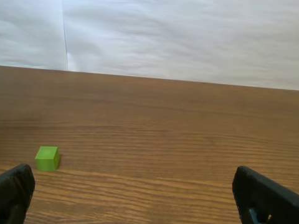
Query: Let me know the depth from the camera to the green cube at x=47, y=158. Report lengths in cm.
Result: 29.9 centimetres.
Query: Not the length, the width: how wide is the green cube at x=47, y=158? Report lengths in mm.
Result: 34 millimetres.
